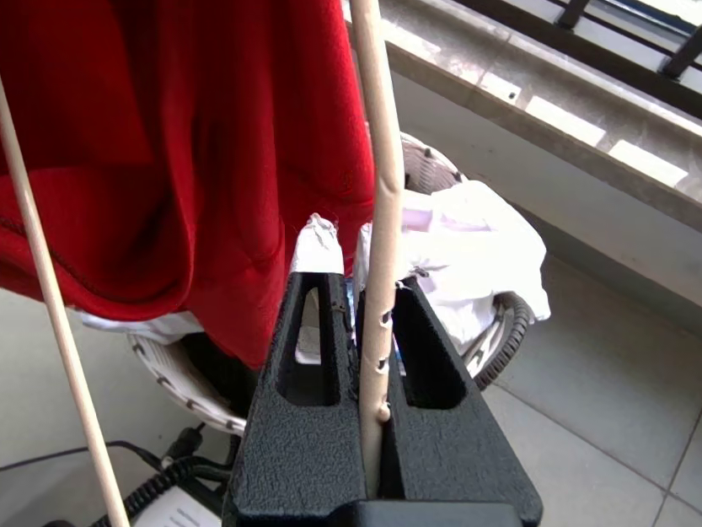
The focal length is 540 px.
- Range to the spot at pixel (612, 430) (centimeters)?
- As far as I can tell, the spot at pixel (612, 430) is 83.6 centimetres from the camera.
- If I'm looking through this camera, how far away is the laundry basket @ (180, 381) (centimeters)? Answer N/A if you can't see it.
- The laundry basket @ (180, 381) is at a depth of 52.2 centimetres.
